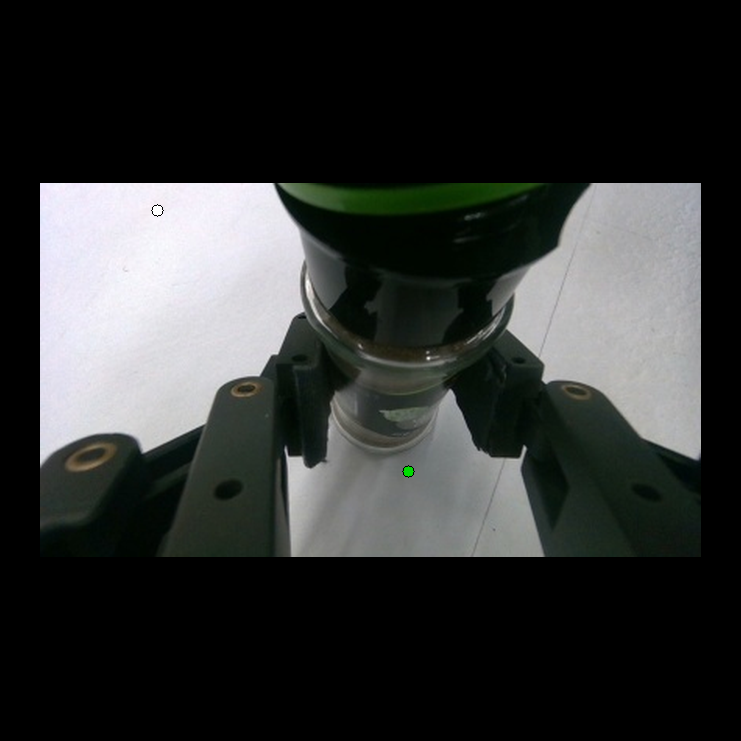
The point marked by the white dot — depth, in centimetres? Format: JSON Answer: {"answer_cm": 18.2}
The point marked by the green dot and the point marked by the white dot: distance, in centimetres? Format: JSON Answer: {"answer_cm": 18.9}
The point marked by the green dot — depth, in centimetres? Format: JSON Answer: {"answer_cm": 12.6}
